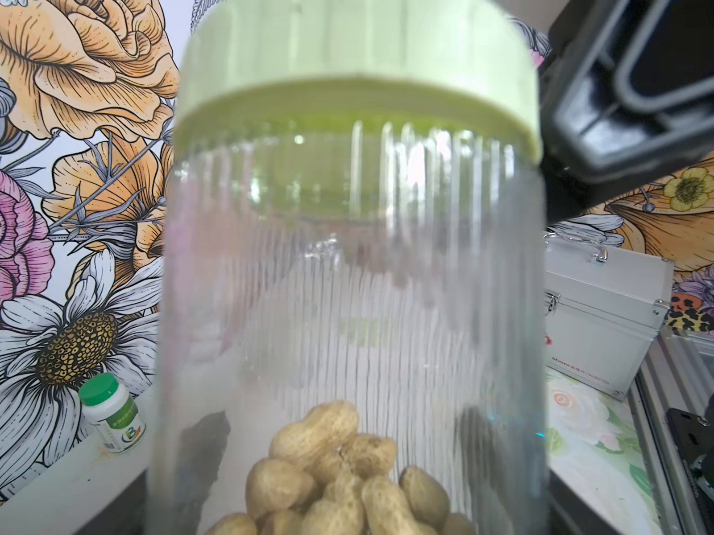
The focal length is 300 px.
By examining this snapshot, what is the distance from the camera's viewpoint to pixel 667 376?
0.487 m

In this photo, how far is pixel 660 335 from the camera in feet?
1.871

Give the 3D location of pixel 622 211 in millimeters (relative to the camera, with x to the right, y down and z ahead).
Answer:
(476, -95, 548)

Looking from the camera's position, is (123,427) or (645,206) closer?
(123,427)

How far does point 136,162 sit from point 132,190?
4.0cm

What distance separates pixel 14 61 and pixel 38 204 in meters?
0.152

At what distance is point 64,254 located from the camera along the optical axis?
0.395 metres

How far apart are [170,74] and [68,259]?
305 millimetres

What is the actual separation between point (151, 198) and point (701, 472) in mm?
808

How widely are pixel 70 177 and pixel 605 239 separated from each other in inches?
34.40

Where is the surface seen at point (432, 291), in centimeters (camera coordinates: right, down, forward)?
(1.4, 0.4, 5.5)

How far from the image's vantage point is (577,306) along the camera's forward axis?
460mm

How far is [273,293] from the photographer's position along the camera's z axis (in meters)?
0.054

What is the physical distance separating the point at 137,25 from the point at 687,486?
0.906m

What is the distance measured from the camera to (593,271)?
1.525 feet

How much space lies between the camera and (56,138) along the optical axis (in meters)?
0.367

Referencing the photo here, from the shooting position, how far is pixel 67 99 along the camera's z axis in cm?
36.9

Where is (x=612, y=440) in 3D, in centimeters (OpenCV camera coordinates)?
(34.6, 21.9, 42.2)

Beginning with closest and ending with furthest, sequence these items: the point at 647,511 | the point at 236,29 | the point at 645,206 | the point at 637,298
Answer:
1. the point at 236,29
2. the point at 647,511
3. the point at 637,298
4. the point at 645,206

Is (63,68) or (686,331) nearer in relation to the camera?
(63,68)

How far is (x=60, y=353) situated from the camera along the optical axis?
1.347 ft

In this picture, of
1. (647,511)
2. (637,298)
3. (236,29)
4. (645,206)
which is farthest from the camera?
(645,206)

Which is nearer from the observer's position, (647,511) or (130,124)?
(647,511)
